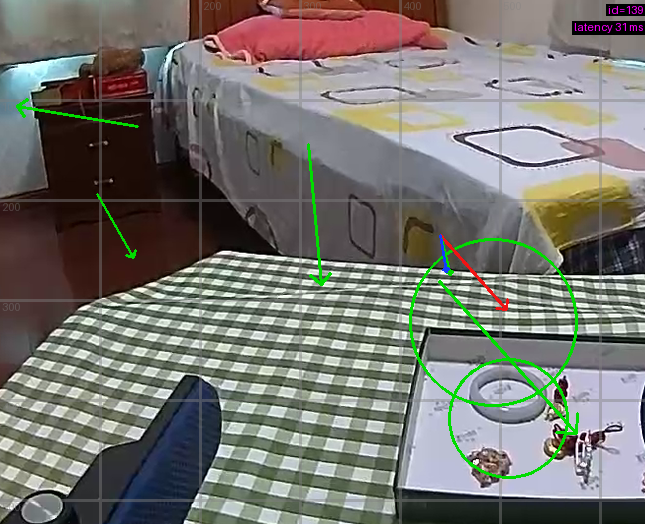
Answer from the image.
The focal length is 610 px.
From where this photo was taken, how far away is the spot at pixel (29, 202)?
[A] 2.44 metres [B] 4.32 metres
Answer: A
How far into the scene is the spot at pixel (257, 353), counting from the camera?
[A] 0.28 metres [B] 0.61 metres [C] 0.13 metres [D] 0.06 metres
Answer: B
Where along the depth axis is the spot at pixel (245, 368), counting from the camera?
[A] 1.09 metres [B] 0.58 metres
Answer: B
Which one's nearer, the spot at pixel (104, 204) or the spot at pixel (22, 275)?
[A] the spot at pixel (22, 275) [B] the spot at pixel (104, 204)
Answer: A
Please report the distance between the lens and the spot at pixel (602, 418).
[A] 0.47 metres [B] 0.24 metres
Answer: A
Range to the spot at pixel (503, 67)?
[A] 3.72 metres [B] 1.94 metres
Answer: B
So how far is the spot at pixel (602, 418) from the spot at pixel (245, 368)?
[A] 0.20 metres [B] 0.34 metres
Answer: B
